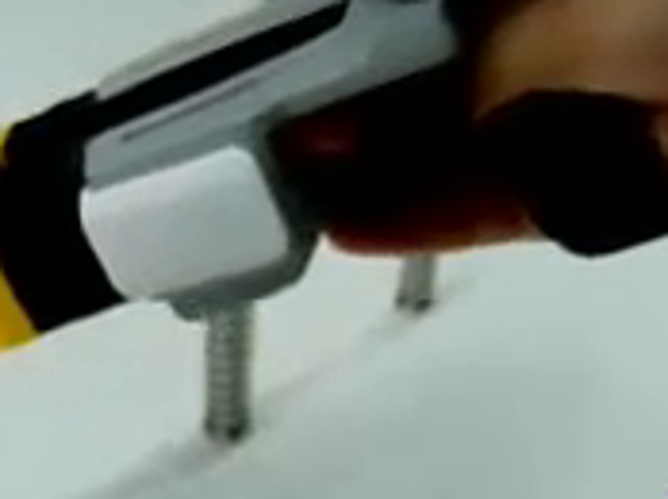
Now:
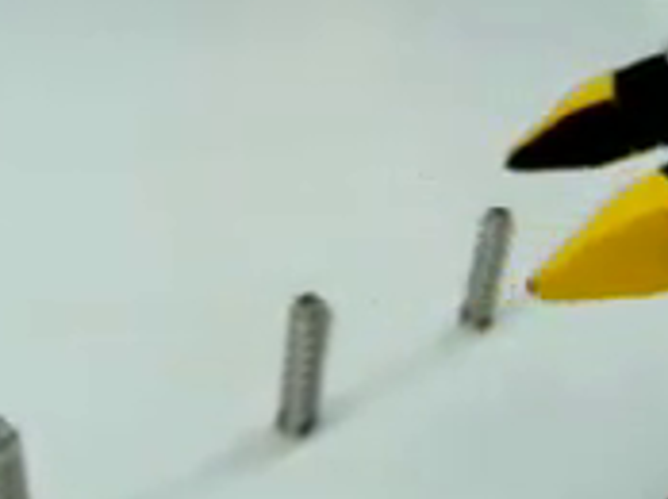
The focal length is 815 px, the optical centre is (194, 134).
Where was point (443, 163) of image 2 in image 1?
hidden
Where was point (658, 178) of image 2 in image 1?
moved
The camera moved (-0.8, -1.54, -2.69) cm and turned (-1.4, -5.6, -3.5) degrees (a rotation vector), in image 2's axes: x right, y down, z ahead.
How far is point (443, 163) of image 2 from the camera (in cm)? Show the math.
In image 1: hidden, so can't triangulate
Estimated depth ~ 51.5 cm
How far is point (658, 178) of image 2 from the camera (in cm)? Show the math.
In image 1: it moved, so can't triangulate
Estimated depth ~ 19.4 cm
